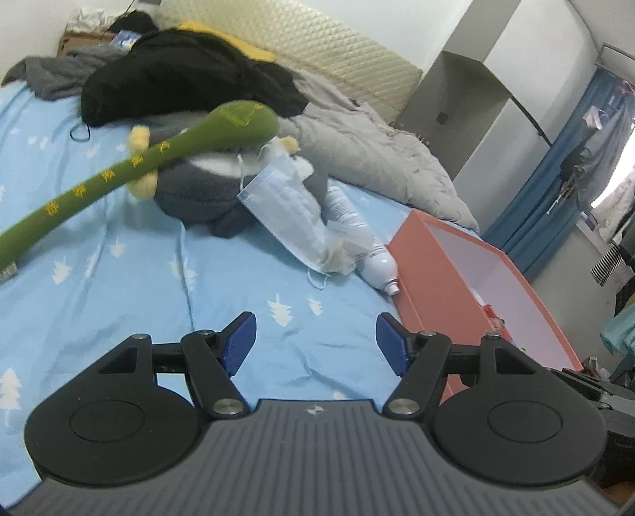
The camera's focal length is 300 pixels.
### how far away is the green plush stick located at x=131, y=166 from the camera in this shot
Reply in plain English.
Close to 26.7 centimeters.

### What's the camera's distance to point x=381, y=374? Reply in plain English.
32.4 centimeters.

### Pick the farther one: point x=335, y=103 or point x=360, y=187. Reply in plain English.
Point x=335, y=103 is deeper.

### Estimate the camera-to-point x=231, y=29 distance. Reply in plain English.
About 137.1 centimeters from the camera.

